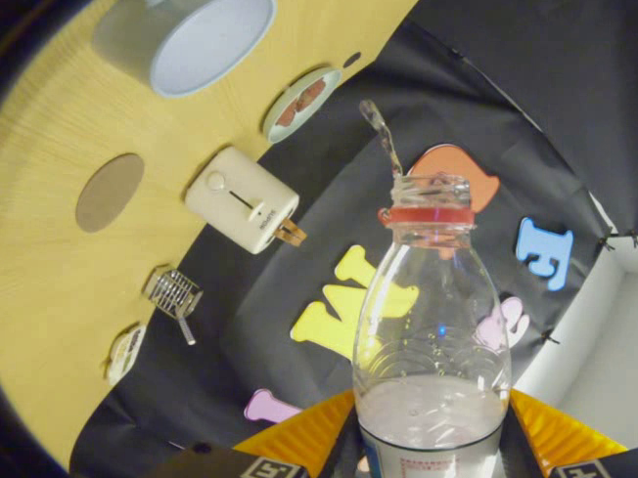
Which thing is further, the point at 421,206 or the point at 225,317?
the point at 225,317

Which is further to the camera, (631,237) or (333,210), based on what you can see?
(631,237)

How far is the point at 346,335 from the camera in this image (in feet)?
3.031

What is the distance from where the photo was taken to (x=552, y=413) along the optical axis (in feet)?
0.246

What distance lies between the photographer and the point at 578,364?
4.104ft

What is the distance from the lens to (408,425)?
0.085 m

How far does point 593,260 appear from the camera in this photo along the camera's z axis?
3.662 ft

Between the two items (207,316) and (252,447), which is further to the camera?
(207,316)

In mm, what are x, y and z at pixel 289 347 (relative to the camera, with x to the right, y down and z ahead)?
(-103, 350, 884)

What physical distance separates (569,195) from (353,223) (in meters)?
0.925

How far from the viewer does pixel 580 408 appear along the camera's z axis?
41.82 inches

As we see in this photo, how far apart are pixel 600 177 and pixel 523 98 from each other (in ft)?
1.651

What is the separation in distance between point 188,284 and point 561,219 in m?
1.332

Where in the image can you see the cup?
(193, 27)

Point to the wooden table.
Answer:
(31, 272)

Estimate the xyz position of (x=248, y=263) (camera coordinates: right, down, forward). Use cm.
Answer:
(-19.1, 6.9, 83.7)

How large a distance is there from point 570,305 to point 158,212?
5.503 feet

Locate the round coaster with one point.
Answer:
(110, 192)

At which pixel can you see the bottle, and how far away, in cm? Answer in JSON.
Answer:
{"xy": [431, 369], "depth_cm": 8.7}

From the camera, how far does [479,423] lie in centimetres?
7.9

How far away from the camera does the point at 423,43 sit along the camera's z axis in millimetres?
833
